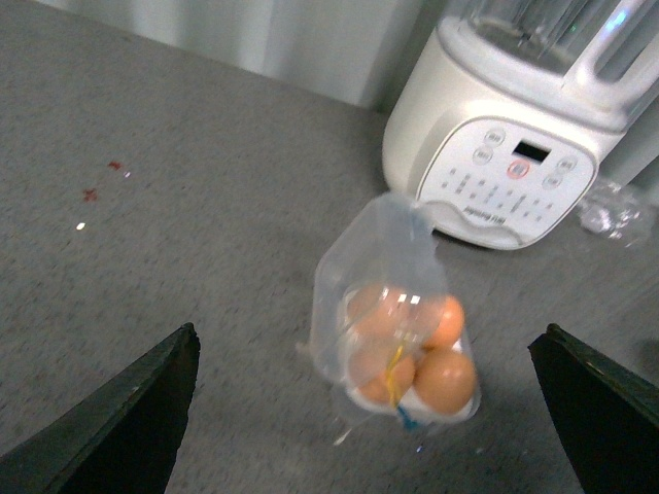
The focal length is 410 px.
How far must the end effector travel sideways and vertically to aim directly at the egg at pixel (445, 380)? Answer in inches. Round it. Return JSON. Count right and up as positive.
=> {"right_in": 2, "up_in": -5}
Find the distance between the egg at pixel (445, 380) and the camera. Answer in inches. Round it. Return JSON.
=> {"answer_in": 10}
